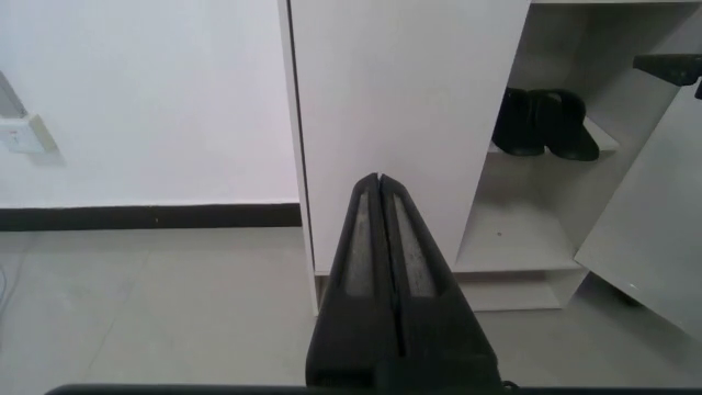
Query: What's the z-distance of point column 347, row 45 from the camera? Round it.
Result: Approx. 31 cm.
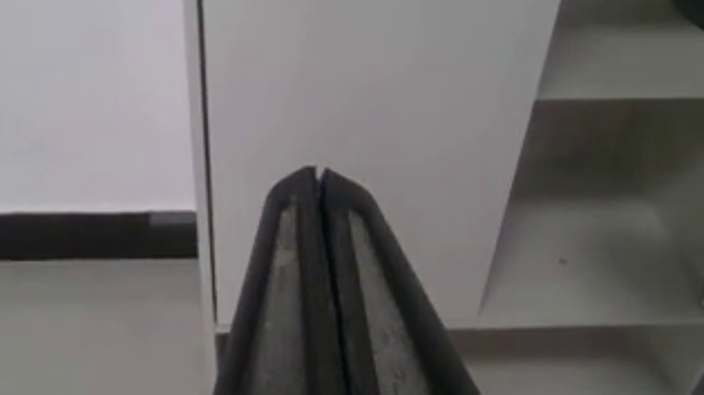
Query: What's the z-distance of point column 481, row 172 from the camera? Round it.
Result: Approx. 49 cm.
